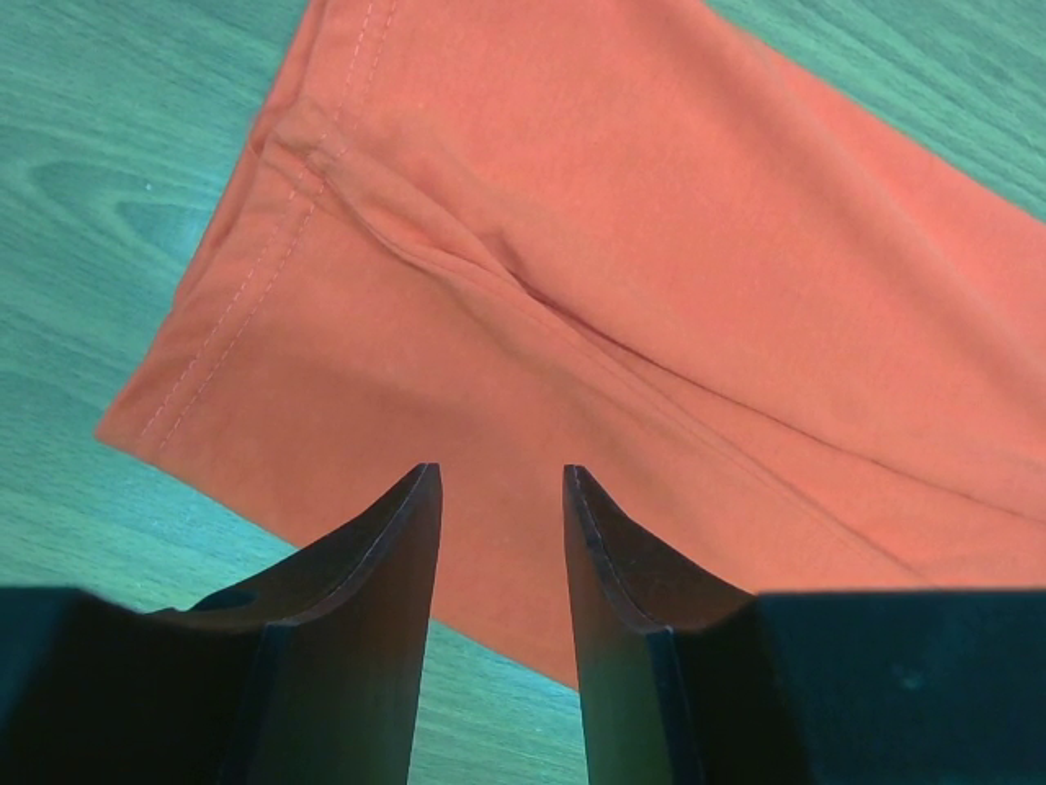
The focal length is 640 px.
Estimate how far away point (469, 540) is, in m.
0.21
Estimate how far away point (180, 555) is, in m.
0.20
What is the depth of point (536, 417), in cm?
21.0
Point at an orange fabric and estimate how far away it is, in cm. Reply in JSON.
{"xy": [520, 241], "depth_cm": 20.4}
